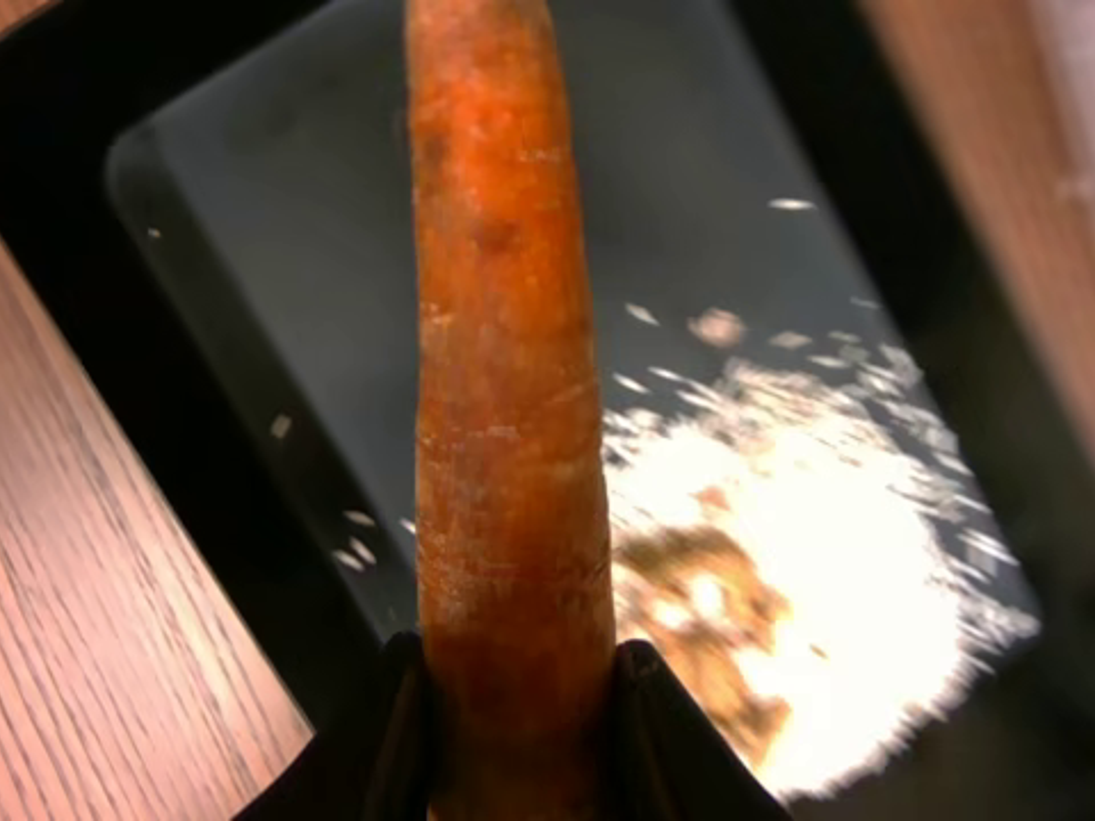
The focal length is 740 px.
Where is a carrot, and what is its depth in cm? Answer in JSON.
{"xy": [516, 623], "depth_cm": 8.3}
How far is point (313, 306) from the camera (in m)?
0.200
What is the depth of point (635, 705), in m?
0.075
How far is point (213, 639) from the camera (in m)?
0.212
